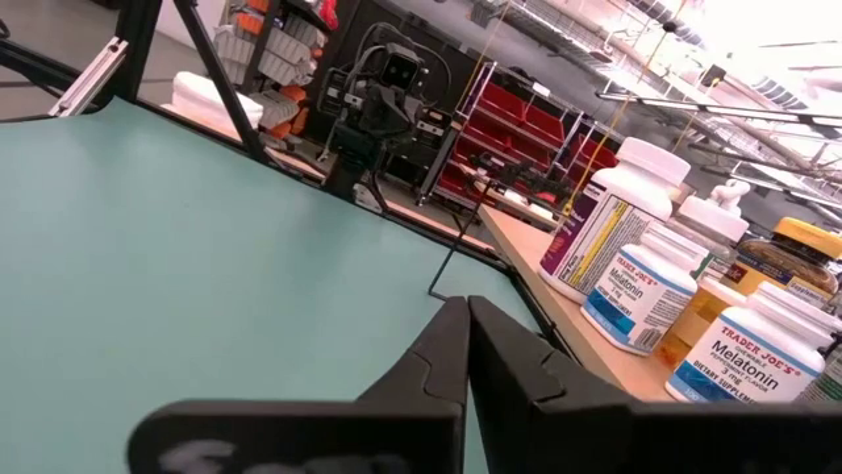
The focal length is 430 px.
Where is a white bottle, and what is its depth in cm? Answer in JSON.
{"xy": [645, 290], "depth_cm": 27.1}
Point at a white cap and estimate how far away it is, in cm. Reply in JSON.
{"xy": [638, 152], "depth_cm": 31.3}
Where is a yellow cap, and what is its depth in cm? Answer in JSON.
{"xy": [793, 228], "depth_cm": 33.7}
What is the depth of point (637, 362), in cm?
27.4
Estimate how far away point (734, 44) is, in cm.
402.9
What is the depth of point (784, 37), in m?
3.85
